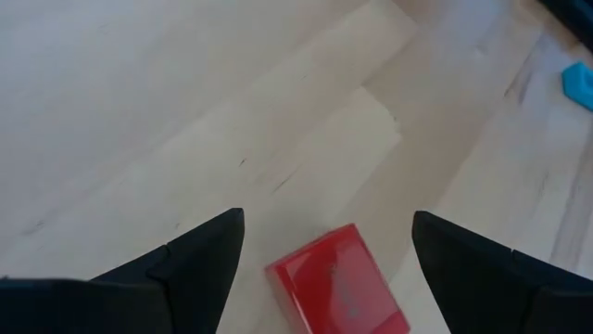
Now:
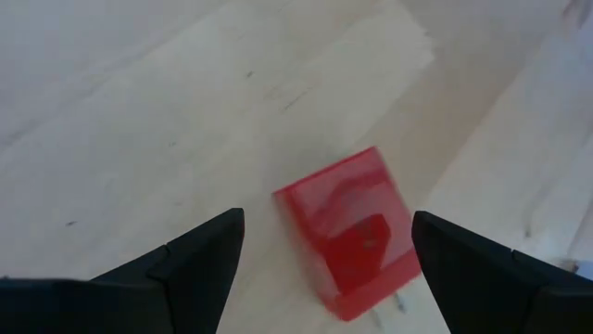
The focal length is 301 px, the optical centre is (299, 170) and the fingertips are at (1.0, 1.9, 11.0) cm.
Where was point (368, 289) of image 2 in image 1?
out of view
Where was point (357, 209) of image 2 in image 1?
[341, 280]
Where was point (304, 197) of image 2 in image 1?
[293, 269]
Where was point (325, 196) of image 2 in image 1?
[312, 268]
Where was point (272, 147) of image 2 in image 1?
[264, 224]
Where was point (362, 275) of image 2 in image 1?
out of view
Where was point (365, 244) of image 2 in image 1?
[351, 311]
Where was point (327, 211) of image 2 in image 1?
[314, 283]
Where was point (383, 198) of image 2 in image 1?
[363, 270]
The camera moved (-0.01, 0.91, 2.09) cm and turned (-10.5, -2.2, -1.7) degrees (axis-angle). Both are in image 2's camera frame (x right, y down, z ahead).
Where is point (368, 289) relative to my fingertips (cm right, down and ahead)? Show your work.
Match in image 1: out of view, so can't triangulate
Depth by eye ≈ 11.3 cm
Right of the camera = (x - centre x) * depth / focal length = (368 - 299) * 11.3 / 301 = 2.6 cm
Down from the camera = (y - centre y) * depth / focal length = (289 - 170) * 11.3 / 301 = 4.5 cm
From the fingertips = (right, down, depth) - fingertips = (2.6, 4.5, 11.3) - (1.0, 1.9, 11.0) = (1.6, 2.6, 0.3) cm
Between the fingers? no
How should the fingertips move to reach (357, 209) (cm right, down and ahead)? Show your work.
Match in image 1: (341, 280)
Lens distortion: small
Without the rotation = (341, 280) rotated by (10.5, 2.2, 1.7) degrees = (348, 223)
Shift in y = 223 - 209 = 14 px
Pixels from centre = 223 - 170 = 53 px
Depth = (focal length * move down - pixels from centre * move ahead) / shift = (301 * 0.91 - 53 * 2.09) / 14 = (273.91 - 110.77) / 14 = 163.14 / 14 = 11.7 cm
Right of the camera = (x - centre x) * depth / focal length = (357 - 299) * 11.7 / 301 = 2.3 cm
Down from the camera = (y - centre y) * depth / focal length = (209 - 170) * 11.7 / 301 = 1.5 cm
From the fingertips = (right, down, depth) - fingertips = (2.3, 1.5, 11.7) - (1.0, 1.9, 11.0) = (1.3, -0.4, 0.7) cm
Between the fingers? maybe
